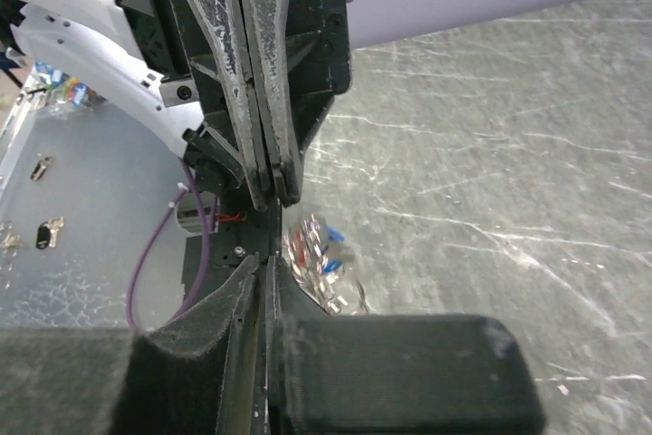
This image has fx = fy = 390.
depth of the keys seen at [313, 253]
approx. 46.6cm
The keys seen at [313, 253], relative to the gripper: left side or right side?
right
